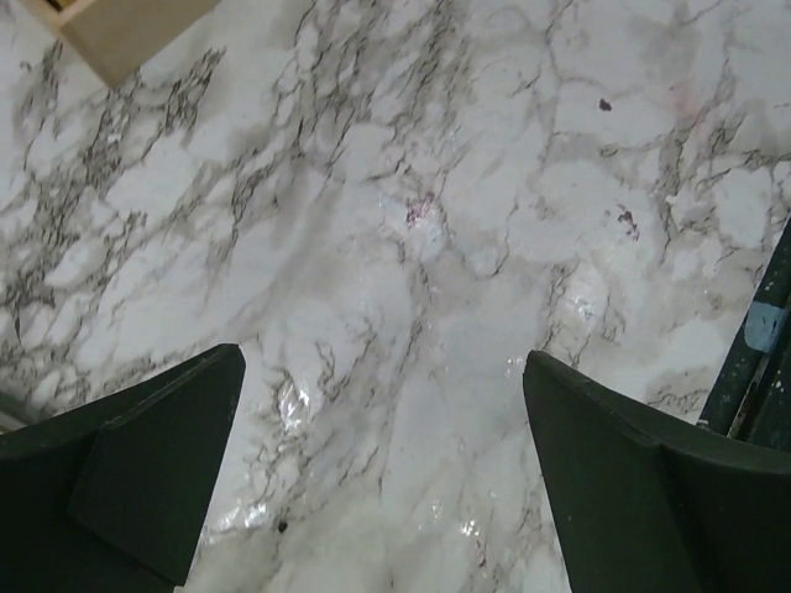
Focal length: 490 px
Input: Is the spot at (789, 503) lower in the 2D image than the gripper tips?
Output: Yes
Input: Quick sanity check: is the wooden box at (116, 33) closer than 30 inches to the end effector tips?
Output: Yes
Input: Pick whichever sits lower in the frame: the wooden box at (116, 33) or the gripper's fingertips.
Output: The gripper's fingertips
